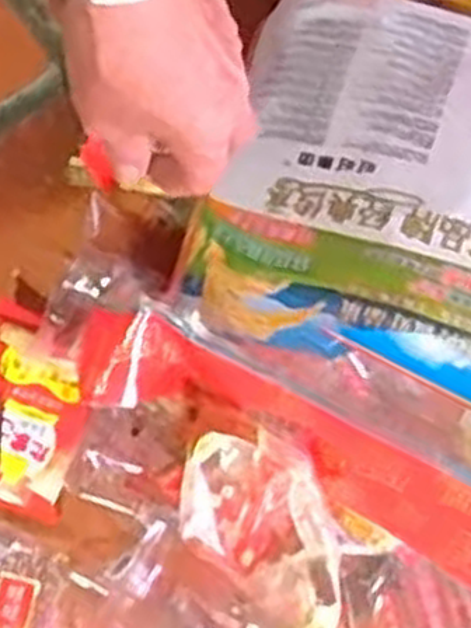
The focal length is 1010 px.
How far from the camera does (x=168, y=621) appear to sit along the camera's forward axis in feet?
1.825

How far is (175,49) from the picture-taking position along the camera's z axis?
0.369 metres

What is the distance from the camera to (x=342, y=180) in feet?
1.745

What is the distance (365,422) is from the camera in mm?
515

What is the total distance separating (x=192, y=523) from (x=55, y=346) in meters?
0.121

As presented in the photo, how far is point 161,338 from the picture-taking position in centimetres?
50.7

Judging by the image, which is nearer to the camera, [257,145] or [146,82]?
[146,82]

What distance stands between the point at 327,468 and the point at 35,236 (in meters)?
0.222

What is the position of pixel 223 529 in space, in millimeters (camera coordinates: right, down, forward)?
(-6, 111, 532)

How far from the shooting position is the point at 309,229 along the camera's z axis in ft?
1.728

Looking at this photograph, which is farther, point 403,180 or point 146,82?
point 403,180

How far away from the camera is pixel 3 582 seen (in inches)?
21.76

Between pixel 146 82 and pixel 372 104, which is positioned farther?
pixel 372 104

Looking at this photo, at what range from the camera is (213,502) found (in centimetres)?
53.1

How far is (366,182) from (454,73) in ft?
0.265

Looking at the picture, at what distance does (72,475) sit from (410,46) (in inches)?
11.77

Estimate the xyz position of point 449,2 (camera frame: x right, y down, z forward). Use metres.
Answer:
(0.127, -0.186, 0.591)

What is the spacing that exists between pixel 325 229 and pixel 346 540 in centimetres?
16.5

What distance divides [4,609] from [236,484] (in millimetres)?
141

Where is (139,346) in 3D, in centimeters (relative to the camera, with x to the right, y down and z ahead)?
(-4.8, 1.6, 50.6)

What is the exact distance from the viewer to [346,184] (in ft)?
1.742
